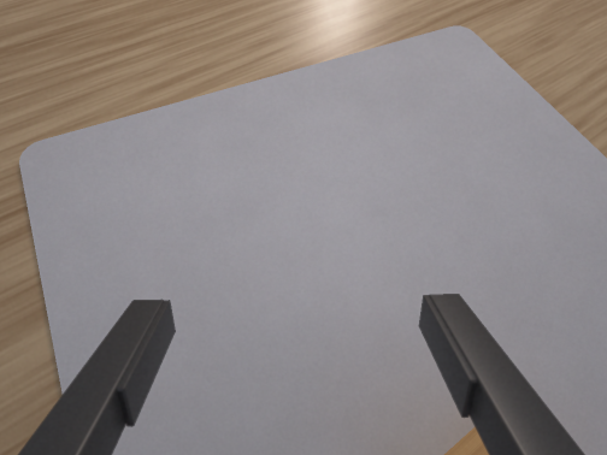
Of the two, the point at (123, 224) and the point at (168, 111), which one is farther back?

the point at (168, 111)

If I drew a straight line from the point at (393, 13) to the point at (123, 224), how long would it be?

8.4 in

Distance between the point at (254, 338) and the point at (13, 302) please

3.6 in

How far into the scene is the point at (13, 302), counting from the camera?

5.6 in

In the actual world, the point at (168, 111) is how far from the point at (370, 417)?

6.6 in

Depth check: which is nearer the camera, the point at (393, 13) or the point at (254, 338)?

the point at (254, 338)

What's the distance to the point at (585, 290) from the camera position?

6.3 in

